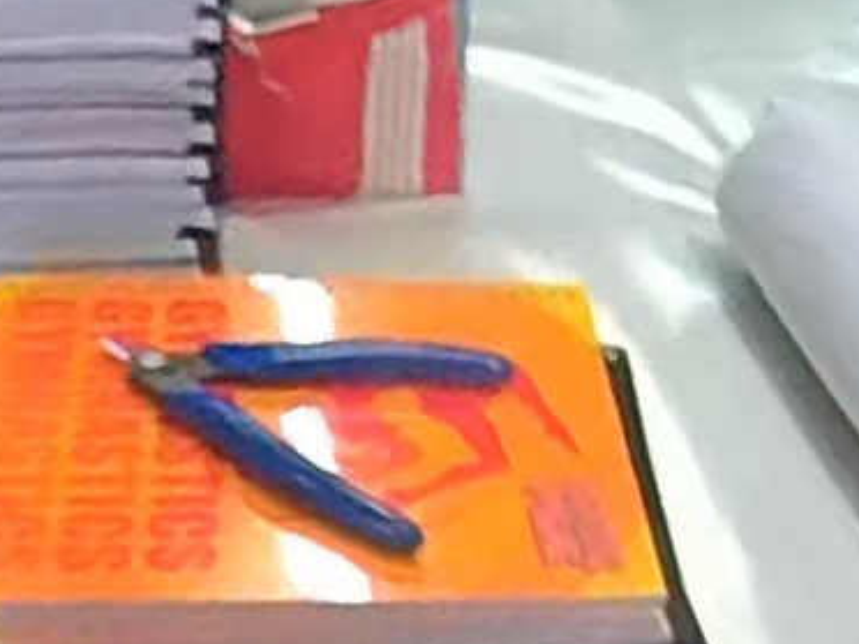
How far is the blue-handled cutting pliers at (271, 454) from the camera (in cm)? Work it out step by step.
Opposite edges: (114, 358), (420, 528)
True size across the view ~ 10.7 cm
Size in the image = sqrt((420 - 114)**2 + (528 - 358)**2) = 350 px
Focal length ~ 1680 px
Distance from the camera = focal length * true size / size in the image = 1680 * 10.7 / 350 = 51.4 cm
